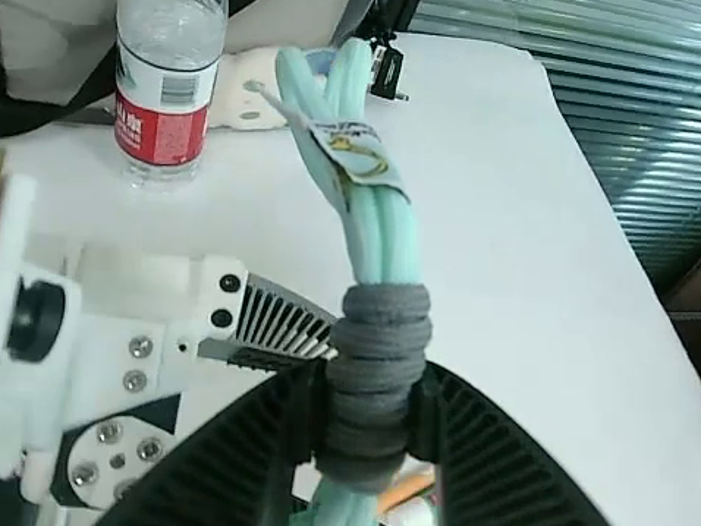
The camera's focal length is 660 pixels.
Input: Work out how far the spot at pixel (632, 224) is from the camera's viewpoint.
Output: 122.4 centimetres.
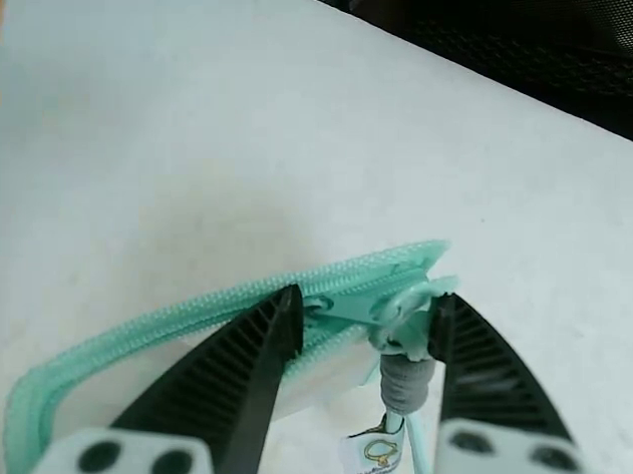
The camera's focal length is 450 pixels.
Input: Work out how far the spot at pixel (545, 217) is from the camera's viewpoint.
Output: 31.7 centimetres.
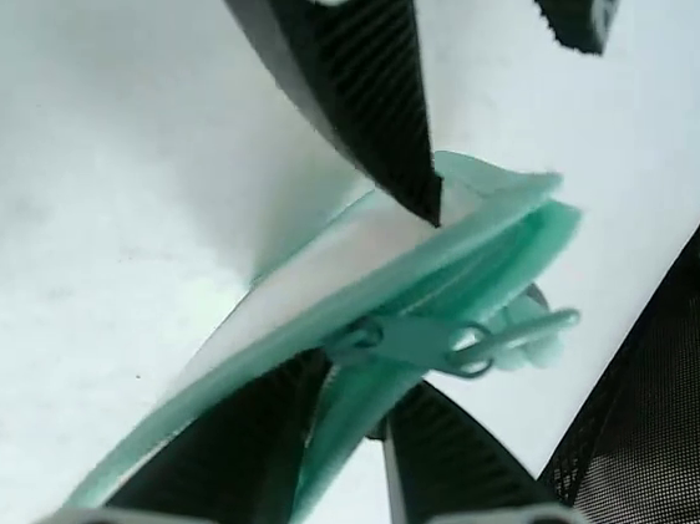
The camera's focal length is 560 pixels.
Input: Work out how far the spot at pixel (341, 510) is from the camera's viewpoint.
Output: 39.5 centimetres.
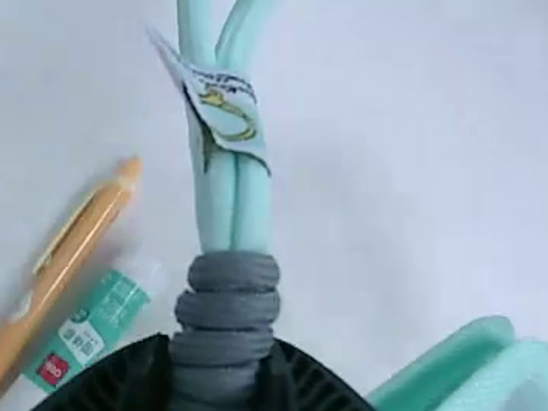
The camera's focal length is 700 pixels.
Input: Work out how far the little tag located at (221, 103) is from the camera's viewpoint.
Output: 14.7 centimetres.
